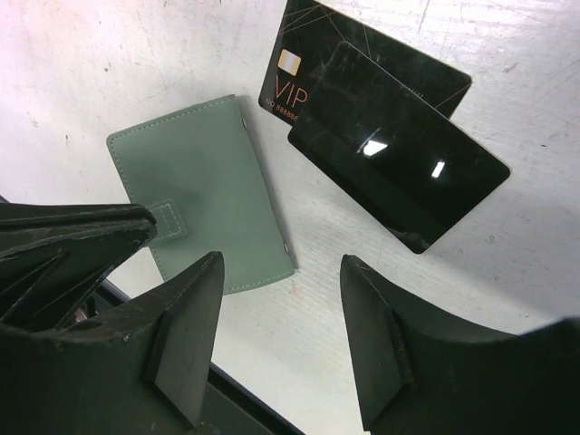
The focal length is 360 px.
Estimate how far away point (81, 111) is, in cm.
27.8
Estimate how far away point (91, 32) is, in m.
0.236
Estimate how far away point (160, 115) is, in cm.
22.7
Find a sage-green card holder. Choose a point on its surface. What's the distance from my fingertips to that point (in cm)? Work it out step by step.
Where the fingertips would meet: pixel (281, 261), depth ≈ 14.9 cm
Sage-green card holder: pixel (186, 163), depth ≈ 19.0 cm
Ahead = object depth − fingertip depth = 19.0 − 14.9 = 4.1 cm
Right of the fingertips ≈ -5.1 cm
Down from the fingertips ≈ -4.7 cm
Total distance = √(ahead² + right² + down²) = √(4.1² + (-5.1)² + (-4.7)²) = 8.1 cm
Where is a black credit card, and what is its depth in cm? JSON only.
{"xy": [313, 27], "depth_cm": 15.2}
